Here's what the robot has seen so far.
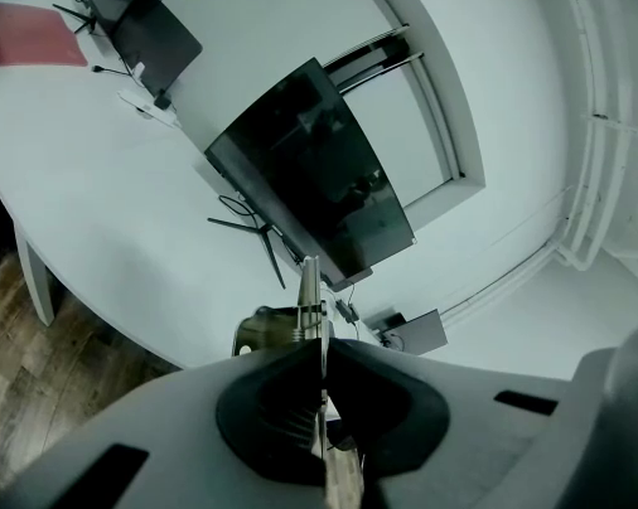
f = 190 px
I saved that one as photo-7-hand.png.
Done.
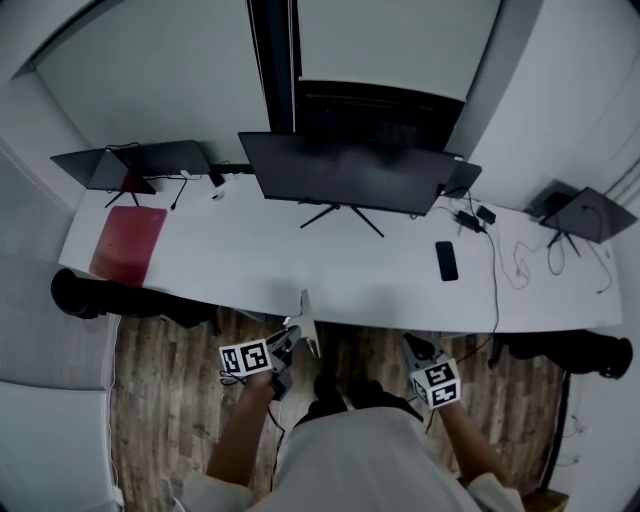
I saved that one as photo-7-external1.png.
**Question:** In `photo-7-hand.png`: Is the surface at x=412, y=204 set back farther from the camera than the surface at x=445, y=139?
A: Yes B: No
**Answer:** A: Yes

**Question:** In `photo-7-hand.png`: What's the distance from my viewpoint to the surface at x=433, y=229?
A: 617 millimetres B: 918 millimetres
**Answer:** B: 918 millimetres

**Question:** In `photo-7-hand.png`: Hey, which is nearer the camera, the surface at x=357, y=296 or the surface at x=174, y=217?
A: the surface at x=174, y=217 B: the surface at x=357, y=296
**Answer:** A: the surface at x=174, y=217

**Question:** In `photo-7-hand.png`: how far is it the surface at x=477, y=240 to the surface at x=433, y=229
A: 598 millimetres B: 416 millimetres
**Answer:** B: 416 millimetres

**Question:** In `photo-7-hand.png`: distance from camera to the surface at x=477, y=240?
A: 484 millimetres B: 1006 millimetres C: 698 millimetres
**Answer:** B: 1006 millimetres

